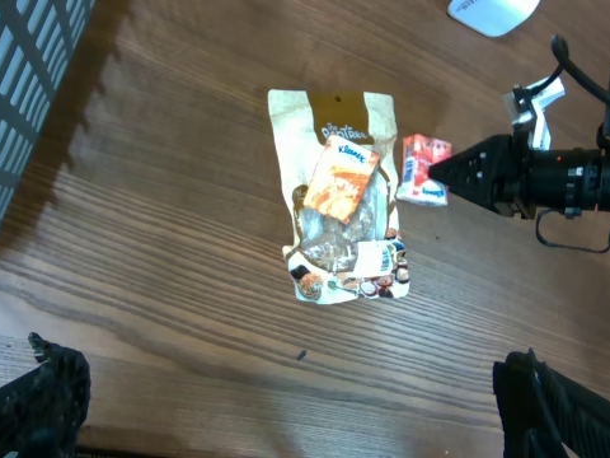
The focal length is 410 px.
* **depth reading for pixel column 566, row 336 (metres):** 0.584
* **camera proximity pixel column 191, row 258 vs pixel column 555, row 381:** pixel column 555, row 381
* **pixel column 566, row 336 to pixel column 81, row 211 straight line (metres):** 0.632
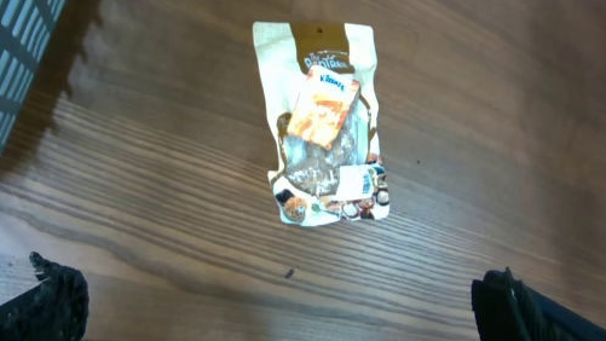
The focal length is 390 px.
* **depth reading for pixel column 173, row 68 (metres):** 0.389
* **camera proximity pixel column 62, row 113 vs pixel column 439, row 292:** pixel column 62, row 113
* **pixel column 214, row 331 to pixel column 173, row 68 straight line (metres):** 0.280
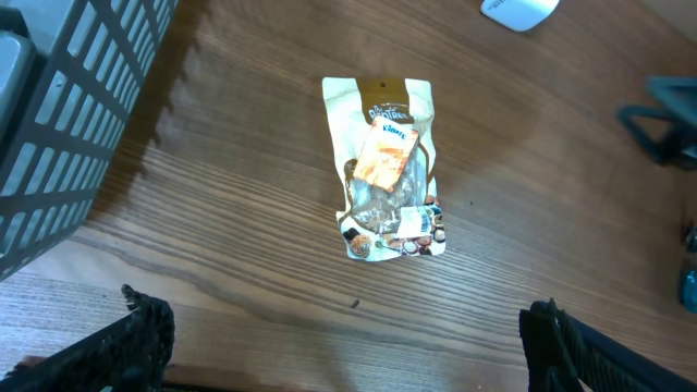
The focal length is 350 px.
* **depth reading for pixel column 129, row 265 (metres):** 0.363
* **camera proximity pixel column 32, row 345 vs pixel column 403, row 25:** pixel column 32, row 345
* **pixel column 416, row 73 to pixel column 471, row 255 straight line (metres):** 0.263
